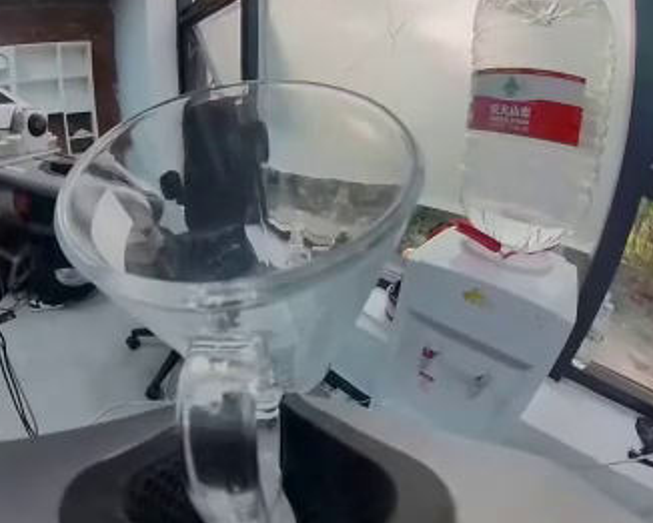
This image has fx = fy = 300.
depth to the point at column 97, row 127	227.9 centimetres
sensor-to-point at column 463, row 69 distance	92.8 centimetres
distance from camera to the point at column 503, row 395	52.4 centimetres
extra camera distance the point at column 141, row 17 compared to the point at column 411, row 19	69.1 centimetres
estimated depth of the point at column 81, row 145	220.9 centimetres
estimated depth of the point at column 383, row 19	102.1 centimetres
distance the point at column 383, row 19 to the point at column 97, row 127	281.4 centimetres
